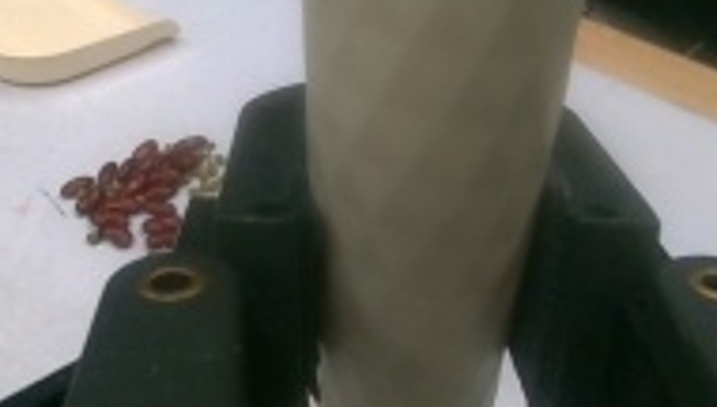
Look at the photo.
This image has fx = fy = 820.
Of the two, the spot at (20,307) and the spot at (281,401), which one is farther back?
the spot at (20,307)

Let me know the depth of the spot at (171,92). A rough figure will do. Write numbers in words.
four hundred twenty-six millimetres

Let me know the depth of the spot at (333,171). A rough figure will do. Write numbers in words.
seventy-eight millimetres

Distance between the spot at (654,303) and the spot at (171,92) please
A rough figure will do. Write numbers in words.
three hundred eighty millimetres

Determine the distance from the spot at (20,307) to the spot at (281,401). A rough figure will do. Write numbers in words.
two hundred fifty-five millimetres

